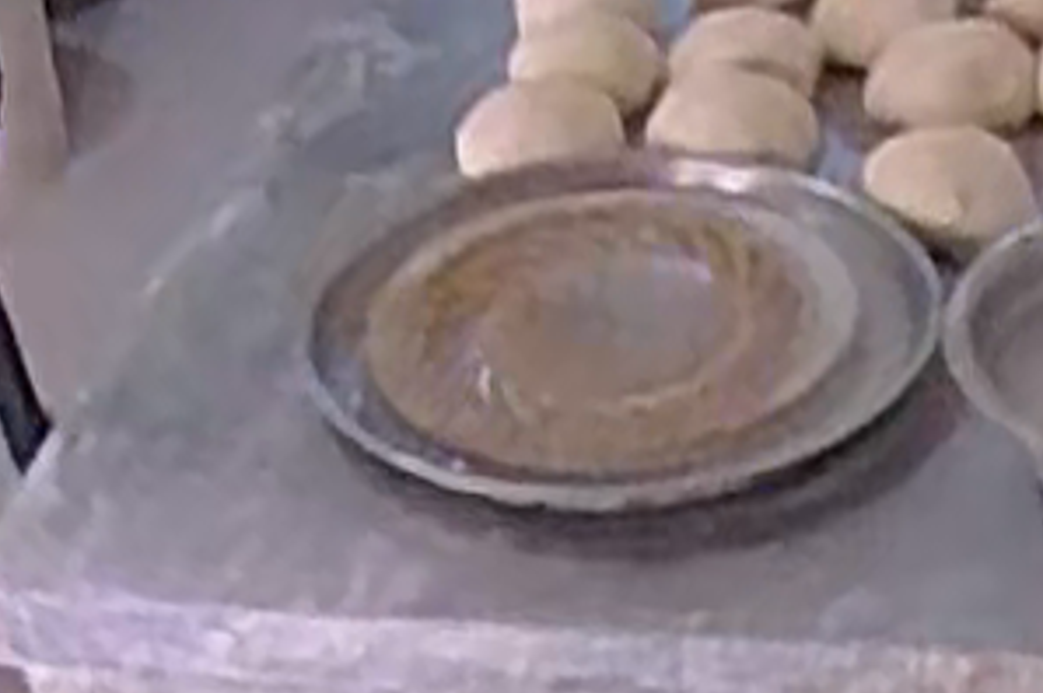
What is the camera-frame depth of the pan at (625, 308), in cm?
95.1
